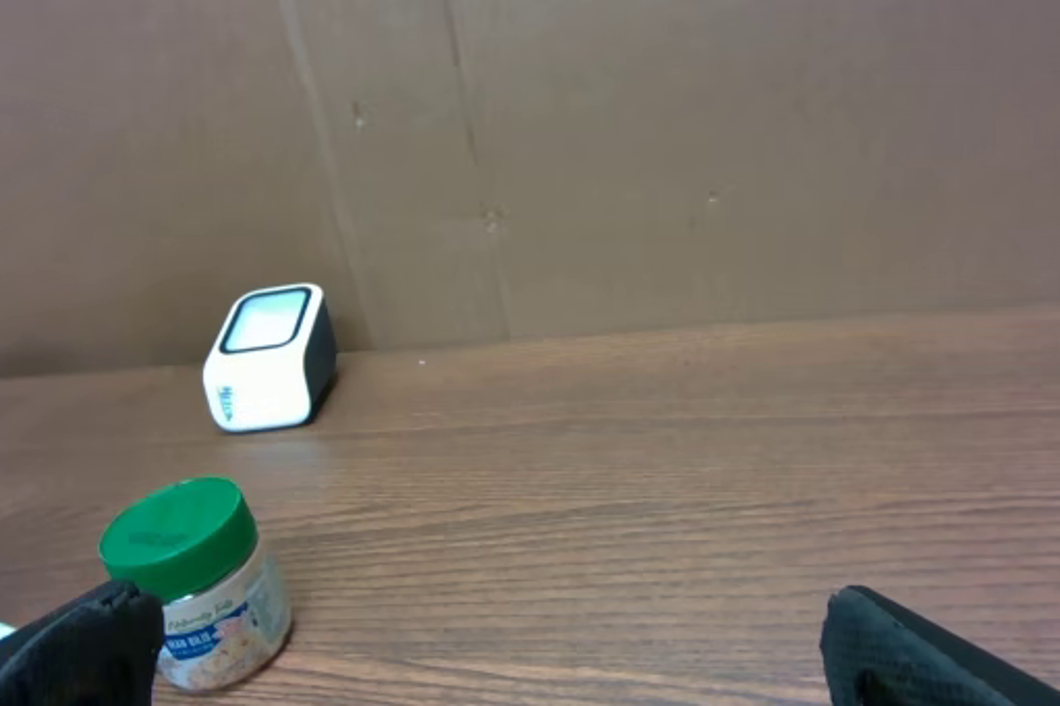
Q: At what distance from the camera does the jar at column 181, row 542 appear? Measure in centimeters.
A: 29.9 centimeters or so.
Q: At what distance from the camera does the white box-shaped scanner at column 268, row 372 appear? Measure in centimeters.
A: 54.9 centimeters or so.
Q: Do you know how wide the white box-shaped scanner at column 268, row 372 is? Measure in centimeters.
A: Maybe 11.2 centimeters.
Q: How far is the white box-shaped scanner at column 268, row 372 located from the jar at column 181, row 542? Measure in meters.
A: It comes to 0.266 meters.
